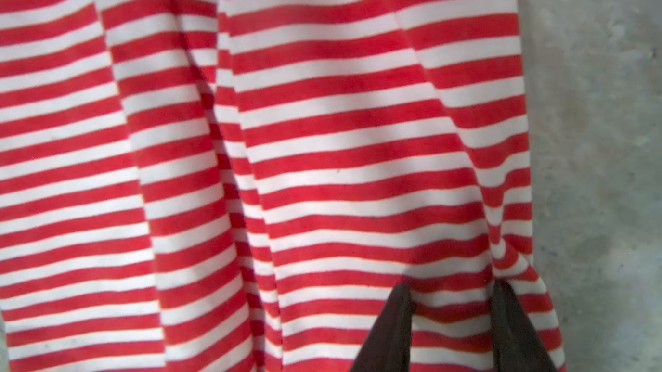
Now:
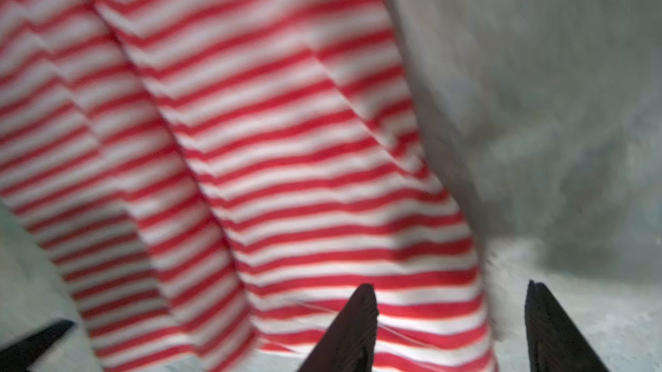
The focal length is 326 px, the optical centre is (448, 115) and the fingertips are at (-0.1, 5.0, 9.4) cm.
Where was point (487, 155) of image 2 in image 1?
[596, 271]
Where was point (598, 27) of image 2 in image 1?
out of view
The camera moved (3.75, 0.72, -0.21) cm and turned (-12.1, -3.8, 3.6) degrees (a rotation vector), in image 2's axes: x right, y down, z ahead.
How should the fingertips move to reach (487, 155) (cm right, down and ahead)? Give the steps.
Same point in image 1: (596, 271)
Lens distortion: small
With the camera's turn undone = (596, 271) rotated by (12.1, 3.8, -3.6) degrees = (618, 187)
Disparity in x = 618 - 487 = 131 px
Pixels from centre = 618 - 448 = 170 px
Depth = (focal length × move right - pixels from centre × move ahead) / disparity = (326 × 3.75 - 170 × (-0.21)) / 131 = (1222.5 - (-35.7)) / 131 = 1258.2 / 131 = 9.6 cm
Right of the camera = (x - centre x) × depth / focal length = (487 - 448) × 9.6 / 326 = 1.1 cm
Down from the camera = (y - centre y) × depth / focal length = (155 - 115) × 9.6 / 326 = 1.2 cm
Offset = (right, down, depth) - fingertips = (1.1, 1.2, 9.6) - (-0.1, 5.0, 9.4) = (1.2, -3.8, 0.2) cm
If I closed now, would that point be between the fingertips? no
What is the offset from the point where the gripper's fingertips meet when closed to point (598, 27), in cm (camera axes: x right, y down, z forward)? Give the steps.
Same point in image 1: out of view, so can't triangulate
Depth by eye ≈ 7.8 cm
Right of the camera = (x - centre x) × depth / focal length = (598 - 448) × 7.8 / 326 = 3.6 cm
Down from the camera = (y - centre y) × depth / focal length = (27 - 115) × 7.8 / 326 = -2.1 cm
Offset = (right, down, depth) - fingertips = (3.6, -2.1, 7.8) - (-0.1, 5.0, 9.4) = (3.7, -7.1, -1.6) cm
If I closed now, would that point be between the fingertips? no
